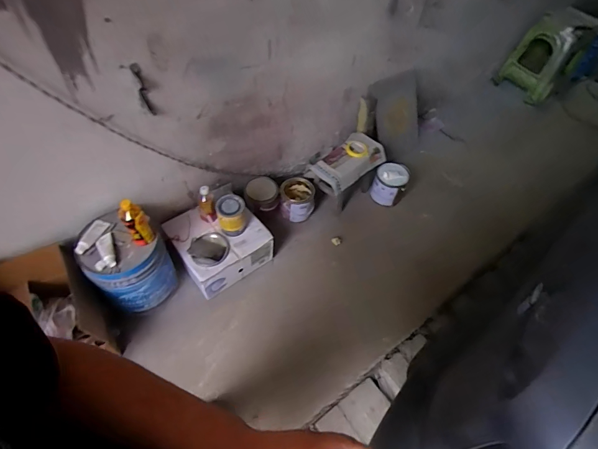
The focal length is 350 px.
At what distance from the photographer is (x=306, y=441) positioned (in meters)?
0.354

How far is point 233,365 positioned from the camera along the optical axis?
1351mm

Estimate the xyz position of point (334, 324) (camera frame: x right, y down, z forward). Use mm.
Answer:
(147, 410, 1456)

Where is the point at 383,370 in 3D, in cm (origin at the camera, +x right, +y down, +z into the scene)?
(32.6, 56.0, 136.4)

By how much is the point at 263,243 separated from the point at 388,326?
62.2cm

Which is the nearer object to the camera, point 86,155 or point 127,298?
point 86,155

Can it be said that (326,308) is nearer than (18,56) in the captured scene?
No

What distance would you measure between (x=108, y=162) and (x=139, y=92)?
27.8 centimetres

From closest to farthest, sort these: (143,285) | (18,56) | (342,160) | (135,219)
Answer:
(18,56), (135,219), (143,285), (342,160)

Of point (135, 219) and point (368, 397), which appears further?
point (368, 397)

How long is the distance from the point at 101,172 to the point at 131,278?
1.186 ft

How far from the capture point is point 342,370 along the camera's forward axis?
1.360 m

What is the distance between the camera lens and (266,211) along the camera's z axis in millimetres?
1607

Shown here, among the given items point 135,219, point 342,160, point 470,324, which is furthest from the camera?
point 342,160

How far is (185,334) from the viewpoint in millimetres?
1342

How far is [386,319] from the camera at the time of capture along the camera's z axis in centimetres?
148.8

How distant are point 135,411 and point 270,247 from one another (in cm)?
117.4

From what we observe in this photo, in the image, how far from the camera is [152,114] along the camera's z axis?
1072 mm

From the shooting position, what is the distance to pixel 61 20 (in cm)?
88.8

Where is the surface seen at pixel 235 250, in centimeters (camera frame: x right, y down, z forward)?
(-25.2, 10.3, 141.6)

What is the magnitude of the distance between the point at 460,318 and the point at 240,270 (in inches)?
35.33

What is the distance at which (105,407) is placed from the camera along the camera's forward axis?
0.349 m

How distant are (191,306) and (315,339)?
0.509 m
